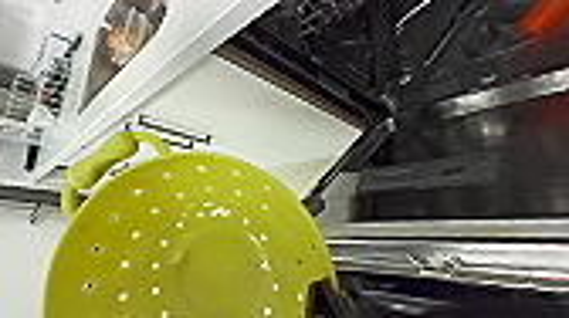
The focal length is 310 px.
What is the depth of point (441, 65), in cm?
76.4
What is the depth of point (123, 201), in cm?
16.8
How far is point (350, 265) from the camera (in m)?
0.415
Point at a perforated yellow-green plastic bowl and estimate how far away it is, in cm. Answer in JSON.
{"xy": [191, 241], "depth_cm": 18.4}
